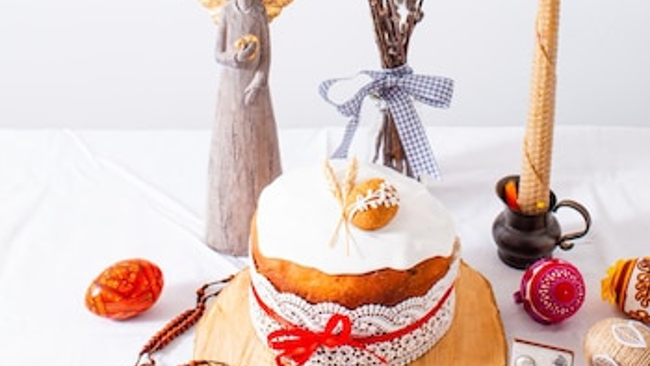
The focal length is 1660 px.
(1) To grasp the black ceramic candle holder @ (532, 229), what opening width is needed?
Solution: About 0.08 m.
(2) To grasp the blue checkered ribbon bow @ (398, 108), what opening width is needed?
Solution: About 0.11 m.
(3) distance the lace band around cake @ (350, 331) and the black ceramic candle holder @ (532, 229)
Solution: Looks like 0.21 m.
